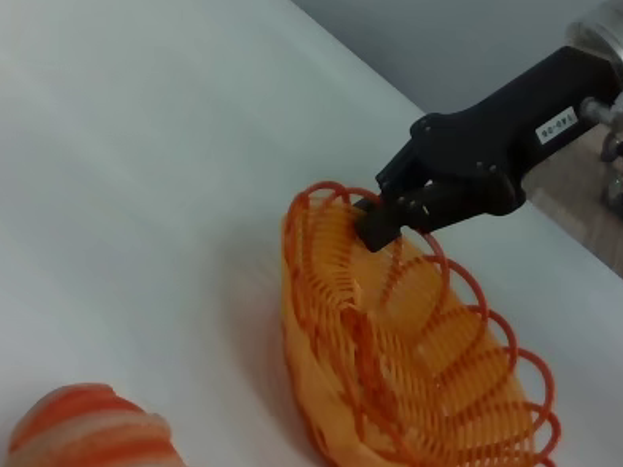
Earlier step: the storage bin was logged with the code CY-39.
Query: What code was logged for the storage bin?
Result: The storage bin's code was CY-39.
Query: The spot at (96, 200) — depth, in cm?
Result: approx. 42.3 cm
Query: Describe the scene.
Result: A black gripper reaches to the rim of an orange woven basket with red looped edging, on a pale surface. A rounded object with red-orange and paler stripes is partly visible at the lower left.
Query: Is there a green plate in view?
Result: No, there isn't.
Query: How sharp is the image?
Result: The image is rather soft, with little fine detail.
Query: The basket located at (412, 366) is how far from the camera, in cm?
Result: approx. 45.2 cm
